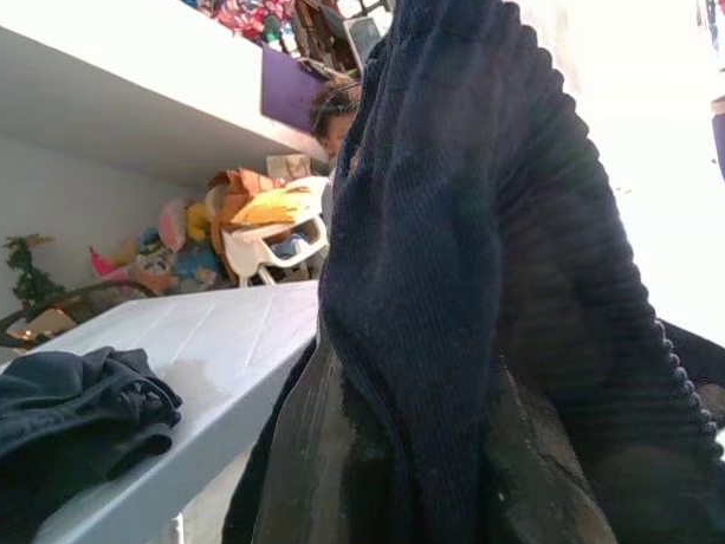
How far is point (632, 342) from where the picture was taken? Give it in cm. Leave out the unit.
8.9
Could you work out the distance between point (374, 244) and point (544, 82)? Give it in cm. Leave out the unit.
4.2
Point (71, 422) — depth? Give it in cm. Leave out the unit.
34.6
